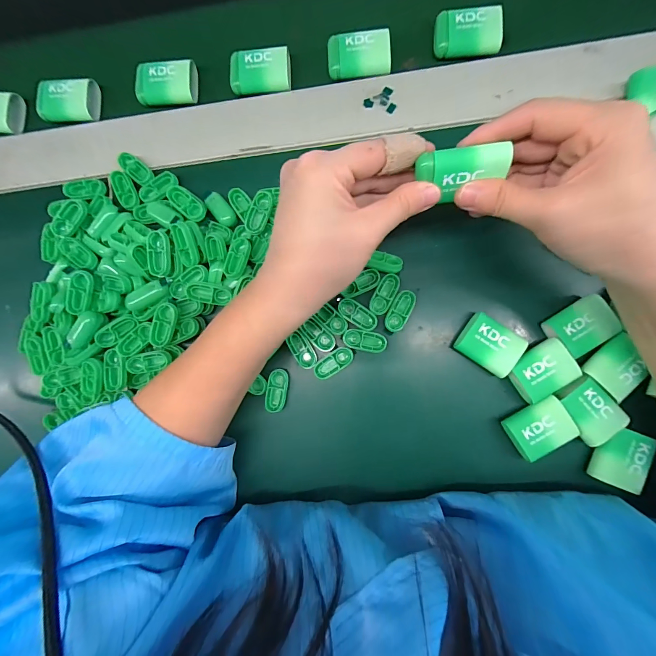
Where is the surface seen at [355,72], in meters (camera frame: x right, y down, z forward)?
(0.023, -0.212, 0.270)

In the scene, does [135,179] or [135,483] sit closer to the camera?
[135,483]

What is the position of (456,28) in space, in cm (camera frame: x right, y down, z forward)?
(10.2, -23.7, 25.8)

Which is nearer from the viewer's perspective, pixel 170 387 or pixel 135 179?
pixel 170 387

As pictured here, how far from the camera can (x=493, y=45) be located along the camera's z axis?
0.260 metres

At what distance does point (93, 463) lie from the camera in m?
0.198

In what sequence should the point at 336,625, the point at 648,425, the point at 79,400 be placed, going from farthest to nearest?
the point at 79,400
the point at 648,425
the point at 336,625

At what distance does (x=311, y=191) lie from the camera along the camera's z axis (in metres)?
0.169

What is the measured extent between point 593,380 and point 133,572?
31.1cm

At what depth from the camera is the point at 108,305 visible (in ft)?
0.803

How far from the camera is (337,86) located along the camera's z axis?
0.906 feet

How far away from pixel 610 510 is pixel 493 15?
36.9 cm

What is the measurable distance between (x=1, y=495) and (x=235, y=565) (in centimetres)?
14.6

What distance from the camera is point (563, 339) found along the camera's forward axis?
239mm

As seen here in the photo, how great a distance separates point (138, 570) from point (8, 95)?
0.399m

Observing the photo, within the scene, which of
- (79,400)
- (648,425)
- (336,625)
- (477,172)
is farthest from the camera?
(79,400)

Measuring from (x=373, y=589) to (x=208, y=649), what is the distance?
83 millimetres

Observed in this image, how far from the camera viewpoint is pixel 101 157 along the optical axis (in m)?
0.304

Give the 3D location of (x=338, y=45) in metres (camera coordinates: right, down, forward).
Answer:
(0.009, -0.231, 0.267)

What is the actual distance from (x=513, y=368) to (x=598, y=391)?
2.36 inches

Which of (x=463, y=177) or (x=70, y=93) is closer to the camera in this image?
(x=463, y=177)

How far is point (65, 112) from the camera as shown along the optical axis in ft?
0.945

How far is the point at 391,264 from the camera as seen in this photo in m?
0.257
